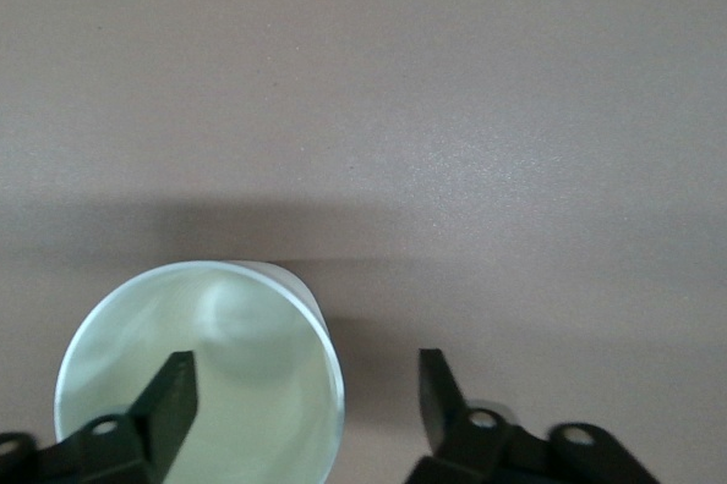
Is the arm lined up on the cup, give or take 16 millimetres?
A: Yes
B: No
B

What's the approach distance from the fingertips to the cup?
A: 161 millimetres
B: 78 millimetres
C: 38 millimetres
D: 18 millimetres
D

